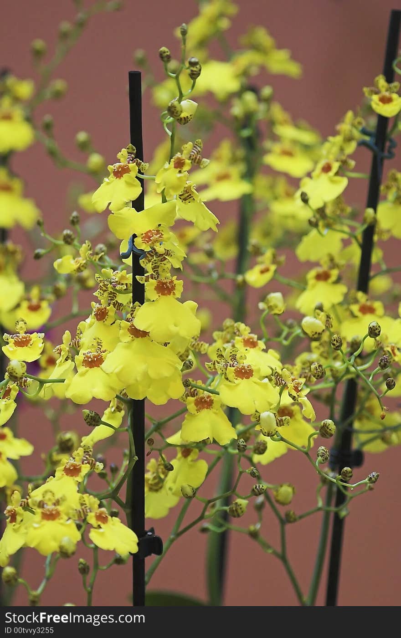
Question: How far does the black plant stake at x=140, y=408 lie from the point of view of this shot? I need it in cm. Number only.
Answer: 58.6

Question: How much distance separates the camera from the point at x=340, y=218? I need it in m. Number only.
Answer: 0.709

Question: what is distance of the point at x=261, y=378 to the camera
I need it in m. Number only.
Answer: 0.609

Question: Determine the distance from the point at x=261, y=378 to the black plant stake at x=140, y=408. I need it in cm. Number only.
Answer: 6.7

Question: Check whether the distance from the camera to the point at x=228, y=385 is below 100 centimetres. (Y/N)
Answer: Y

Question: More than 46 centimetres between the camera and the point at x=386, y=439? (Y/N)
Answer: Y

